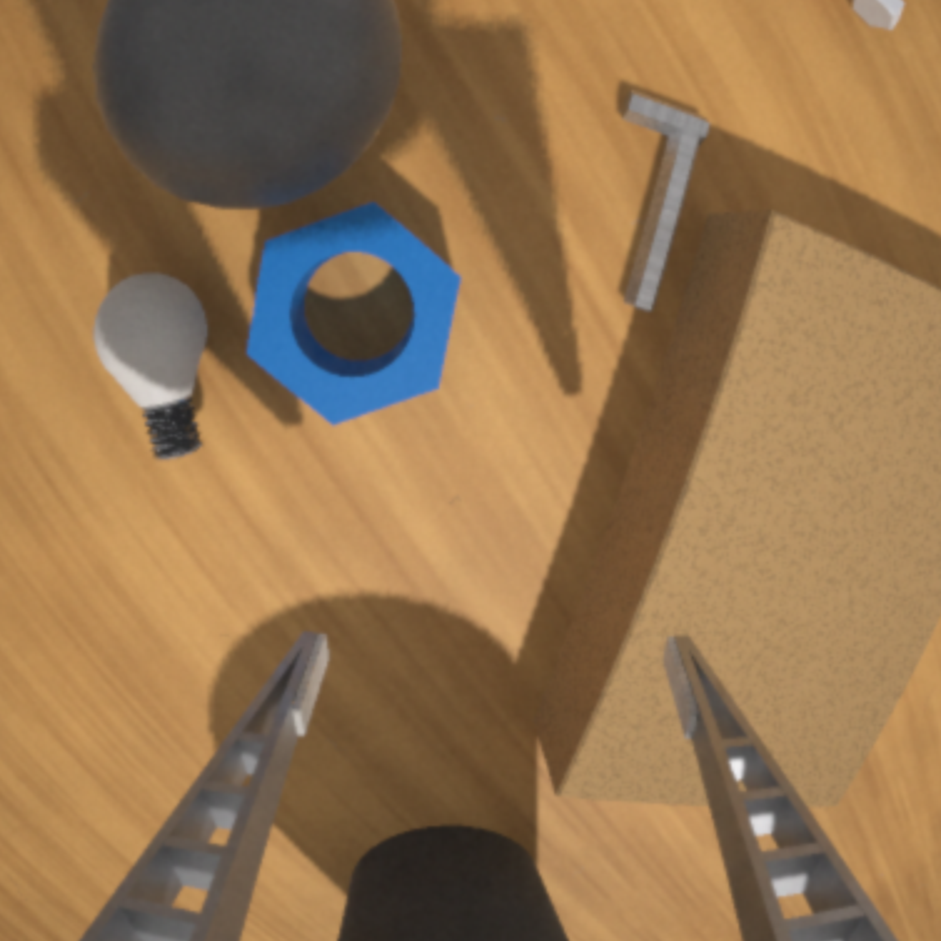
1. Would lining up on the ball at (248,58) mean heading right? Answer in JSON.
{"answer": false}
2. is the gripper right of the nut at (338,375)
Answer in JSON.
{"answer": true}
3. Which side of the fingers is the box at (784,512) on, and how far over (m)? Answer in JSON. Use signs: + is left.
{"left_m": -0.061}
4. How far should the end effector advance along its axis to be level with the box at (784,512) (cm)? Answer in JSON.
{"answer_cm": 2.7}
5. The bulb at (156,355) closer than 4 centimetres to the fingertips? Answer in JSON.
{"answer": false}
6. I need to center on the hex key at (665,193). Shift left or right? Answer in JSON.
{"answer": "right"}
